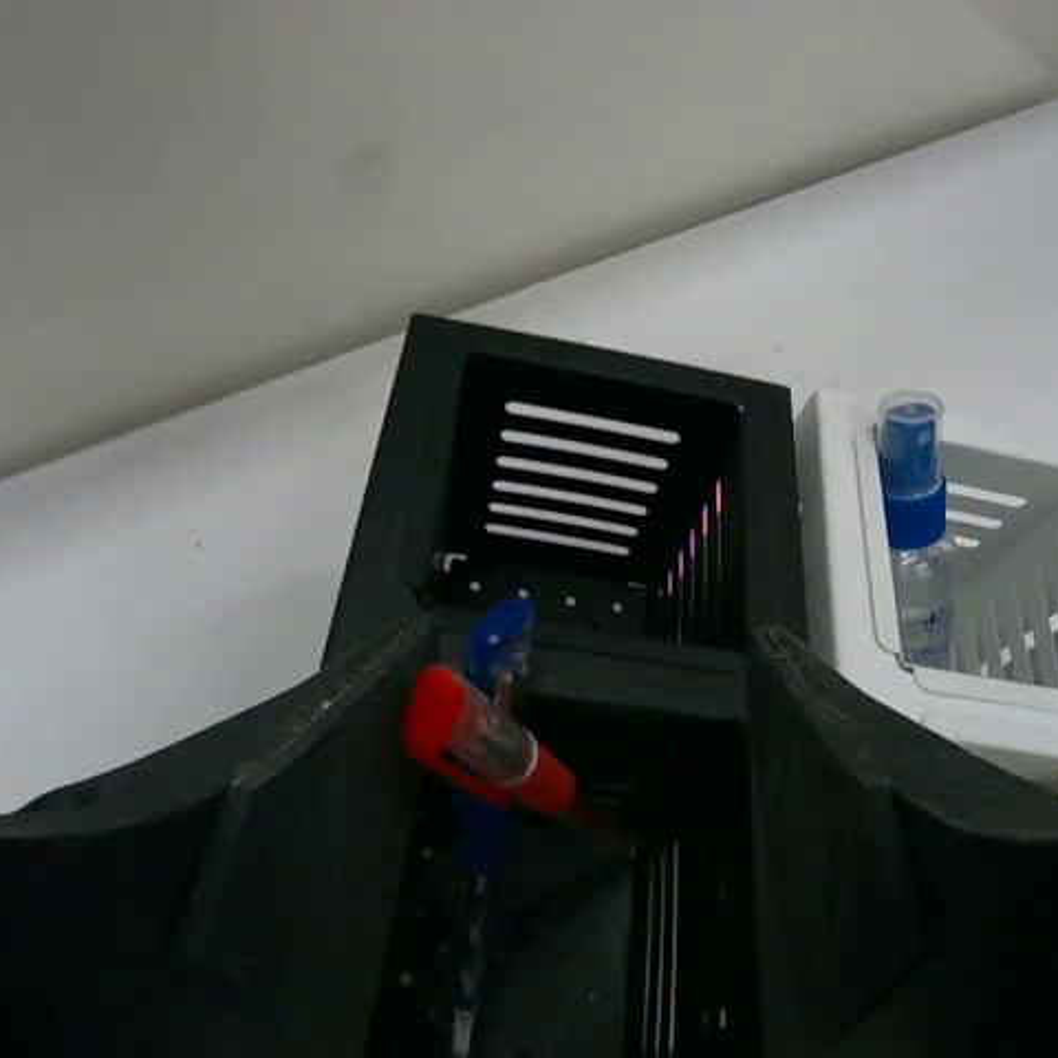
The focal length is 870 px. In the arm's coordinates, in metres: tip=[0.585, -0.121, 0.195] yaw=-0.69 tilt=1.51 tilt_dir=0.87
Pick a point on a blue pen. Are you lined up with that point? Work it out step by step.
Blue pen: pixel (497, 653)
Where the gripper would land if it went straight down: (496, 871)
Gap right in the picture ≈ -0.014 m
Gap up in the picture ≈ 0.008 m
Picture right, in the arm's axes = (cos(yaw), sin(yaw)) = (cos(-0.69), sin(-0.69)) = (0.771, -0.637)
Picture up, in the arm's axes = (-sin(yaw), cos(yaw)) = (0.637, 0.771)
Move = gap right × picture right + gap up × picture up = -0.014 × (0.771, -0.637) + 0.008 × (0.637, 0.771) = (-0.006, 0.015) m
Goal = tip + move = (0.585, -0.121) + (-0.006, 0.015) = (0.579, -0.106) m
Length of the move = √((-0.006)² + 0.015²) = 0.016 m
Lined up (within 0.02 m)? 0.016 < 0.02, so yes
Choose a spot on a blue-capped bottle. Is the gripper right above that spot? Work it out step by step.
Blue-capped bottle: pixel (909, 527)
Where the gripper would land if it went straight down: (496, 871)
Gap right in the picture ≈ 0.097 m
Gap up in the picture ≈ 0.070 m
Picture right, in the arm's axes = (cos(yaw), sin(yaw)) = (cos(-0.69), sin(-0.69)) = (0.771, -0.637)
Picture up, in the arm's axes = (-sin(yaw), cos(yaw)) = (0.637, 0.771)
Move = gap right × picture right + gap up × picture up = 0.097 × (0.771, -0.637) + 0.070 × (0.637, 0.771) = (0.119, -0.008) m
Goal = tip + move = (0.585, -0.121) + (0.119, -0.008) = (0.704, -0.129) m
Length of the move = √(0.119² + (-0.008)²) = 0.119 m
Lined up (within 0.02 m)? 0.119 ≥ 0.02, so no
